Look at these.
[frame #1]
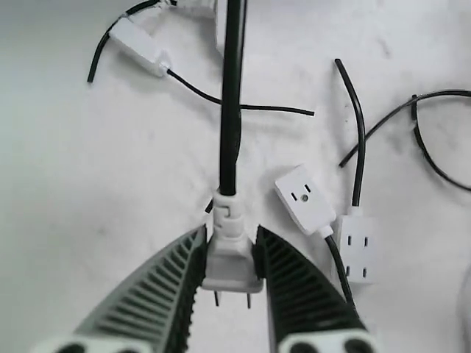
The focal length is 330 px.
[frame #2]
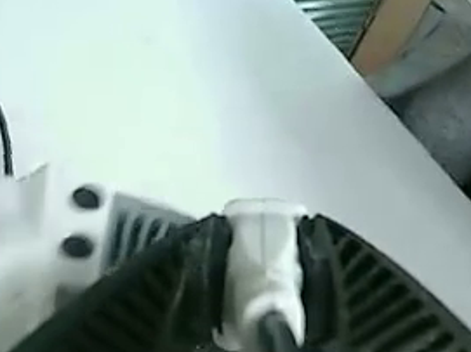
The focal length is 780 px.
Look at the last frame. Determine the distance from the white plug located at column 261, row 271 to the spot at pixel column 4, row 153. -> 13.0 inches
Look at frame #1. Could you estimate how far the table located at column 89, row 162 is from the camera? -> 12.0 inches
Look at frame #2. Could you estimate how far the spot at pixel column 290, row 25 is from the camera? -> 24.9 inches
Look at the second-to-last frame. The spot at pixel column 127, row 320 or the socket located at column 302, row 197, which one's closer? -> the spot at pixel column 127, row 320
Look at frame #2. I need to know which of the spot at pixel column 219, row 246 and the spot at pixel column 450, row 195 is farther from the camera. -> the spot at pixel column 450, row 195
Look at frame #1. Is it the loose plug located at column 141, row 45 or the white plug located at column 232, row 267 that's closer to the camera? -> the white plug
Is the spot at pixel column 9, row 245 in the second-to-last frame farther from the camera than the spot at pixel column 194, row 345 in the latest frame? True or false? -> true
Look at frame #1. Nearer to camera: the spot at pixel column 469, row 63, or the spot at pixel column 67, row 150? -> the spot at pixel column 469, row 63
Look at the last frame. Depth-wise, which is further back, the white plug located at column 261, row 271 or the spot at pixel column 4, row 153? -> the spot at pixel column 4, row 153
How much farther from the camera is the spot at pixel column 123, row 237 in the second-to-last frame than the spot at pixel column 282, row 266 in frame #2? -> 6.6 inches
